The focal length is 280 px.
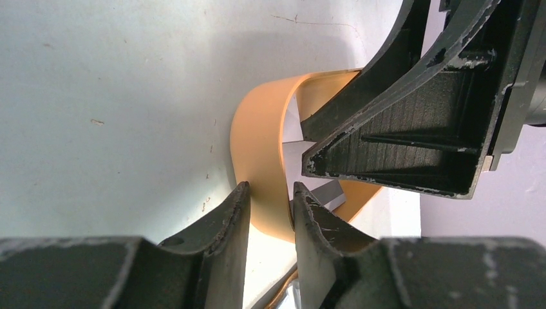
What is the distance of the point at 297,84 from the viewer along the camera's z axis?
0.141 m

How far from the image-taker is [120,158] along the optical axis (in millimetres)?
116

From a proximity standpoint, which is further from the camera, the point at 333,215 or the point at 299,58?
the point at 299,58

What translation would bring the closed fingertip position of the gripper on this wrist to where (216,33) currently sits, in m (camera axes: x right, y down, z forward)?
(-0.031, -0.086, 0.003)

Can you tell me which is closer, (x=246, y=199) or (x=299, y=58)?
(x=246, y=199)

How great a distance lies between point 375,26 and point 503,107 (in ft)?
0.838

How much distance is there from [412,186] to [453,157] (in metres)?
0.024

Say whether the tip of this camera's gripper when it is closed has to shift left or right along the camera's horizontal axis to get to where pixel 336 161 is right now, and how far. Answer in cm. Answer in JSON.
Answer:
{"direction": "right", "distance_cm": 3.4}

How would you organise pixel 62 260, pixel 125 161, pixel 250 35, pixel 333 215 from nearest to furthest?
pixel 62 260 < pixel 333 215 < pixel 125 161 < pixel 250 35

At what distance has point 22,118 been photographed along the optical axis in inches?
3.62

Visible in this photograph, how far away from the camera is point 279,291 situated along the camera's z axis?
19.8 centimetres

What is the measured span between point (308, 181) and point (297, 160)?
0.65 inches

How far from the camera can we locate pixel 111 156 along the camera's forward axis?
0.372 feet

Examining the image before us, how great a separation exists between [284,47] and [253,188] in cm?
11.2

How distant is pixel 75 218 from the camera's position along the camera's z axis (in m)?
0.104

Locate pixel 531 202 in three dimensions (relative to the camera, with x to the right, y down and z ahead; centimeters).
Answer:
(45.9, 8.4, 48.9)

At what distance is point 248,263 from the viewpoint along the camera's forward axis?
177 mm

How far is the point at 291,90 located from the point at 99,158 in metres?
0.090

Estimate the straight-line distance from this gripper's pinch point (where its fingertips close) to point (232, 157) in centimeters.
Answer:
2.9

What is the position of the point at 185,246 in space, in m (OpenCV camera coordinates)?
(-0.022, 0.023, 0.070)

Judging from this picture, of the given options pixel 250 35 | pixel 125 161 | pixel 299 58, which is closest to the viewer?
pixel 125 161

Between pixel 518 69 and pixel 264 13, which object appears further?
pixel 264 13

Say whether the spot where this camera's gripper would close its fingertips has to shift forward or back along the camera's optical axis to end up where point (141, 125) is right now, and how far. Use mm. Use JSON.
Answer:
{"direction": "back", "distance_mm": 27}

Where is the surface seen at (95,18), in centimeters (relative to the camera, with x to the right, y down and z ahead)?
(-7.0, -5.4, 10.8)

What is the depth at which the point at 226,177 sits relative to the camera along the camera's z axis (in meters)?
0.161

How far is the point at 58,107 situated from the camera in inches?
3.91

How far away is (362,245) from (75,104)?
0.111 m
